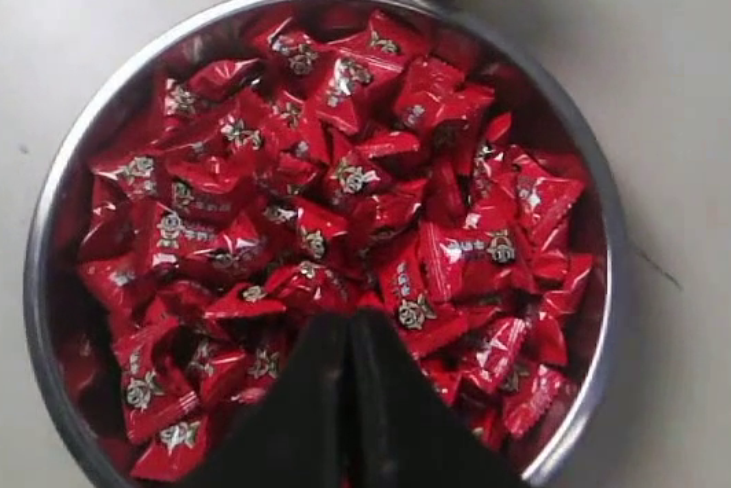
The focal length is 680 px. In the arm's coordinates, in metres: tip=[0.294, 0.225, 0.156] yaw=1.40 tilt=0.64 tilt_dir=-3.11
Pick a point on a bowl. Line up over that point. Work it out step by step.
Bowl: pixel (62, 316)
Where the gripper would land: (400, 363)
Offset right in the image ≈ -0.135 m
Offset up in the image ≈ 0.016 m
Image right, in the arm's axes = (cos(yaw), sin(yaw)) = (cos(1.40), sin(1.40)) = (0.170, 0.985)
Image up, in the arm's axes = (-sin(yaw), cos(yaw)) = (-0.985, 0.170)
Move = offset right * image right + offset up * image up = -0.135 * (0.170, 0.985) + 0.016 * (-0.985, 0.170) = (-0.039, -0.130) m
Target = tip + move = (0.294, 0.225) + (-0.039, -0.130) = (0.255, 0.095) m
Distance to move = sqrt((-0.039)^2 + (-0.130)^2) = 0.136 m
Already lined up (within 0.02 m)? 0.136 >= 0.02, so no
